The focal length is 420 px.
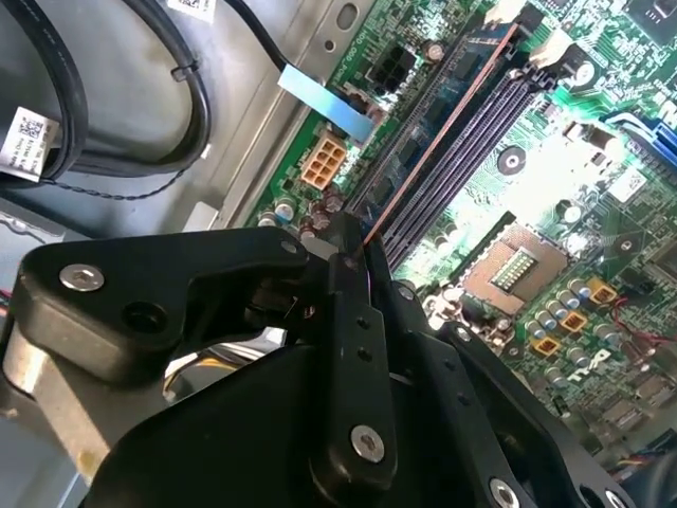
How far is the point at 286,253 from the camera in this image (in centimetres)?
10.7

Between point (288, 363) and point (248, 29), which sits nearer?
point (288, 363)

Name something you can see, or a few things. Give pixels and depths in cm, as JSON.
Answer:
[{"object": "ram", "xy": [439, 139], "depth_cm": 15.1}]

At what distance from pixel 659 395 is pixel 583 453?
0.660 ft

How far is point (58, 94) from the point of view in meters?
0.139

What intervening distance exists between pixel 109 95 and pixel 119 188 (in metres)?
0.039

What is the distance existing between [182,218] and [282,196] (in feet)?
0.175

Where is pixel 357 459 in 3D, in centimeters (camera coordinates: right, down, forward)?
(0.3, 2.9, 5.9)

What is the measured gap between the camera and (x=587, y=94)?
0.528 ft

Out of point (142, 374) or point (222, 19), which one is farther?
point (222, 19)

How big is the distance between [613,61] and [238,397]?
176mm

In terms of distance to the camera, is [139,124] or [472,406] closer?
[472,406]

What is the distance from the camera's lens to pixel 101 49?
0.159 meters

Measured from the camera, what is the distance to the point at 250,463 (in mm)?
60

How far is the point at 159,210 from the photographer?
189mm

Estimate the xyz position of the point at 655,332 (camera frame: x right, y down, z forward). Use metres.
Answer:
(0.170, 0.043, 0.221)

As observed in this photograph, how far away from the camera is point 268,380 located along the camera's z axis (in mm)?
76

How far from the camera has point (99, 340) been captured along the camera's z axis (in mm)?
62
